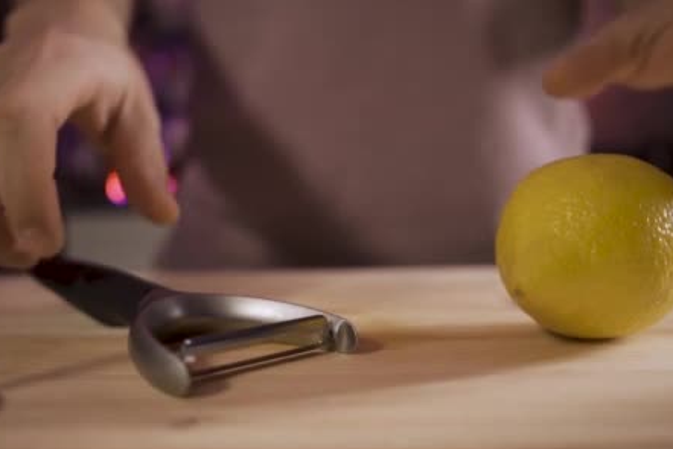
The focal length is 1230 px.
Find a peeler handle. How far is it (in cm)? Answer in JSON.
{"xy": [96, 288], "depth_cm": 49.5}
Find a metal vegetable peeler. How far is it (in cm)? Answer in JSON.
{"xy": [192, 323], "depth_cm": 46.1}
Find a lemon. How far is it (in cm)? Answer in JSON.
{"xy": [599, 245], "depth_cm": 42.5}
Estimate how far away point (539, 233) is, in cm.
43.4
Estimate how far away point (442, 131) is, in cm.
70.1
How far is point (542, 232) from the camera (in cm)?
43.3
